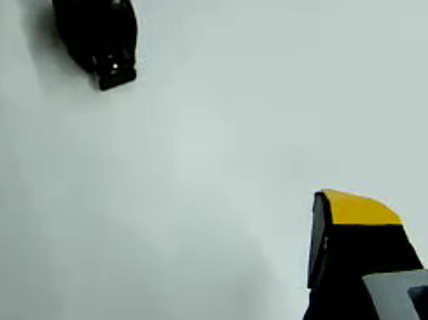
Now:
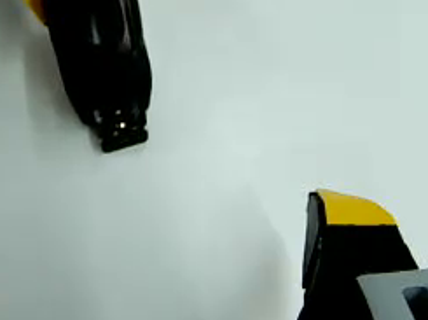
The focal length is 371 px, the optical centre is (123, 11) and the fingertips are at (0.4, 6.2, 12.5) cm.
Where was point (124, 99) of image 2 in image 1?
[115, 45]
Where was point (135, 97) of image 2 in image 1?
[124, 42]
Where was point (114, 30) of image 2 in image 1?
out of view
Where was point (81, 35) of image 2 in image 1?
out of view
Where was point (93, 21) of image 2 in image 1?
out of view
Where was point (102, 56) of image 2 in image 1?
[101, 14]
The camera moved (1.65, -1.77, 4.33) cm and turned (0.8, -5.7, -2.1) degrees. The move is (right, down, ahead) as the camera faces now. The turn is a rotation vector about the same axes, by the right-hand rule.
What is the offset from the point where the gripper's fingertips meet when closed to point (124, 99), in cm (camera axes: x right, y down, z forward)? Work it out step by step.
Match in image 1: (115, 45)
Lens distortion: small
Without the rotation = (115, 45) rotated by (-0.8, 5.7, 2.1) degrees = (151, 51)
Disparity in y = 51 - 99 = -48 px
Pixels from centre = 51 - 11 = 40 px
Depth = (focal length * move down - pixels from centre * move ahead) / disparity = (371 * (-1.77) - 40 * 4.33) / (-48) = (-656.67 - 173.2) / (-48) = -829.87 / (-48) = 17.3 cm
Right of the camera = (x - centre x) * depth / focal length = (124 - 123) * 17.3 / 371 = 0.0 cm
Down from the camera = (y - centre y) * depth / focal length = (99 - 11) * 17.3 / 371 = 4.1 cm
Offset = (right, down, depth) - fingertips = (0.0, 4.1, 17.3) - (0.4, 6.2, 12.5) = (-0.4, -2.1, 4.8) cm
Would closing now pinch that exact spot? no
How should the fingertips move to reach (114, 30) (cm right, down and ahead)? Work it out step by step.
Match in image 1: out of view, so can't triangulate
Depth by eye ~ 17.4 cm
Right of the camera = (x - centre x) * depth / focal length = (114 - 123) * 17.4 / 371 = -0.4 cm
Down from the camera = (y - centre y) * depth / focal length = (30 - 11) * 17.4 / 371 = 0.9 cm
Offset = (right, down, depth) - fingertips = (-0.4, 0.9, 17.4) - (0.4, 6.2, 12.5) = (-0.8, -5.3, 4.9) cm
Would closing now pinch that exact spot? no
